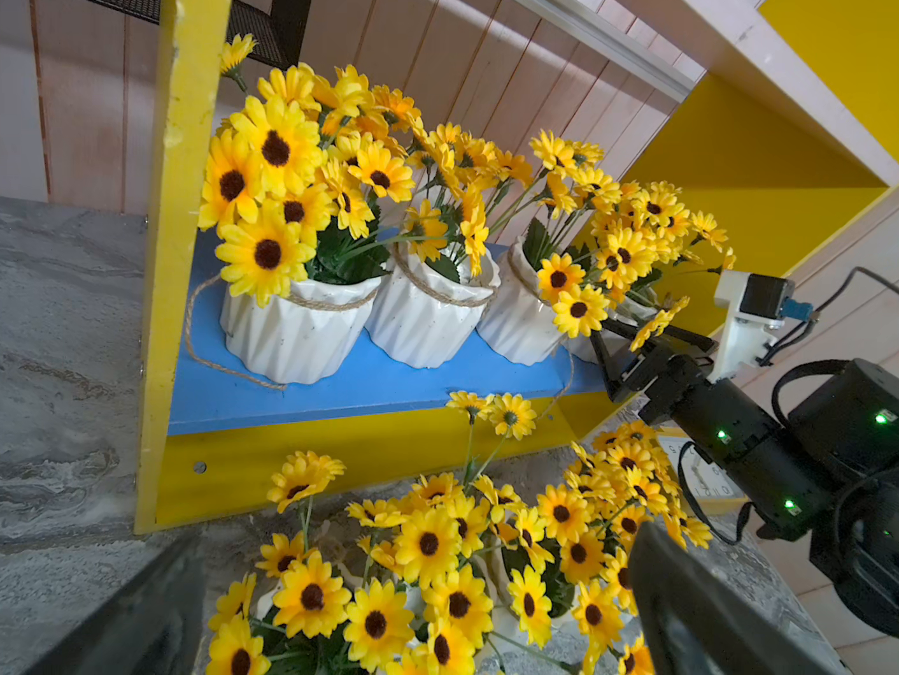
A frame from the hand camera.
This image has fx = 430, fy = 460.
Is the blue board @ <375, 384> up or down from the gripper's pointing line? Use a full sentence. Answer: In gripper coordinates, the vertical direction toward the blue board @ <375, 384> is down.
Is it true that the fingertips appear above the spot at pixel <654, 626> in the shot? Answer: Yes.
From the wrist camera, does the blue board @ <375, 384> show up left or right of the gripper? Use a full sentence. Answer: In the photo, the blue board @ <375, 384> is found to the left of the gripper.
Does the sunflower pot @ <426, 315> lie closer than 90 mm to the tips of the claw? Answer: no
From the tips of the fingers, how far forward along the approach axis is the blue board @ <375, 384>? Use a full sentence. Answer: Counting only the direction the gripper points, the blue board @ <375, 384> is ahead of the jaw tips by 18.8 cm.
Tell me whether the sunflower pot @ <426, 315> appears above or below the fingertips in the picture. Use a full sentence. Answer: In the picture, the sunflower pot @ <426, 315> is above the fingertips.
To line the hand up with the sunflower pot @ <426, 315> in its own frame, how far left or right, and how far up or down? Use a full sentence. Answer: The sideways and vertical offset from the gripper's axis to the sunflower pot @ <426, 315> is 0.6 cm to the right and 5.5 cm down.
